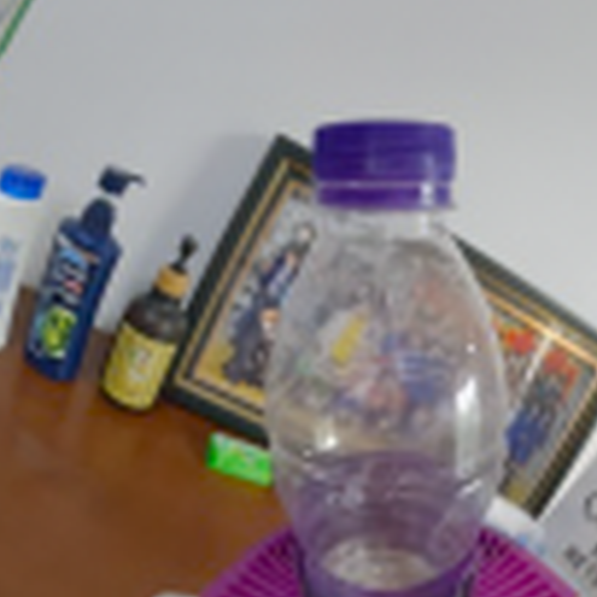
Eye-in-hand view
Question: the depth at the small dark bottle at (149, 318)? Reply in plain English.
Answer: The range from the camera to the small dark bottle at (149, 318) is 52.2 centimeters.

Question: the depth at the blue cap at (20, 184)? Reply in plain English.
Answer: The range from the camera to the blue cap at (20, 184) is 44.2 centimeters.

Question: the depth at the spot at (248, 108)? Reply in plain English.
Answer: The range from the camera to the spot at (248, 108) is 61.9 centimeters.

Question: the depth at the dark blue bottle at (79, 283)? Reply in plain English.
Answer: The range from the camera to the dark blue bottle at (79, 283) is 49.4 centimeters.

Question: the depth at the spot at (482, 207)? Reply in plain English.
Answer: The range from the camera to the spot at (482, 207) is 66.4 centimeters.

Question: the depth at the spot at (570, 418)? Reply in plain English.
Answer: The range from the camera to the spot at (570, 418) is 68.1 centimeters.

